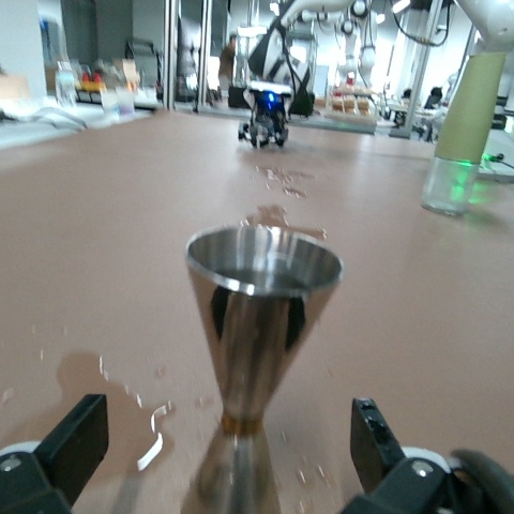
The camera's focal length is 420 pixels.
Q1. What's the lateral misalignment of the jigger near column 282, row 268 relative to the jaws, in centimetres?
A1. right 1.9

